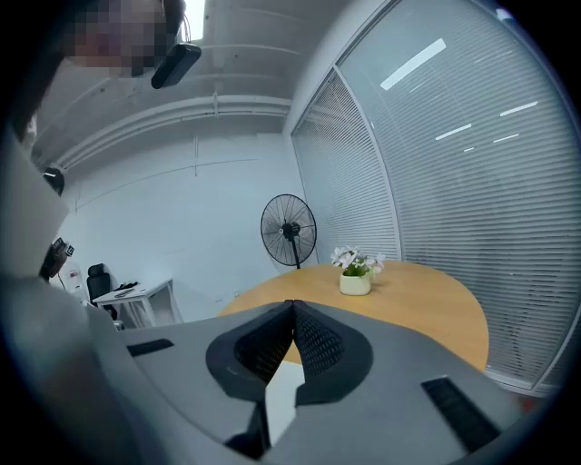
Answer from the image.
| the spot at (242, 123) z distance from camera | 1727 millimeters |
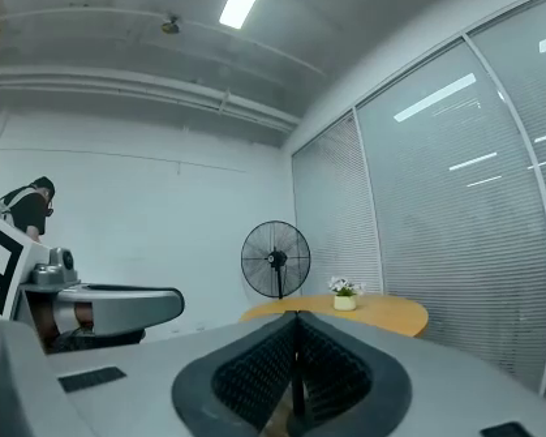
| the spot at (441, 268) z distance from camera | 931 millimeters |
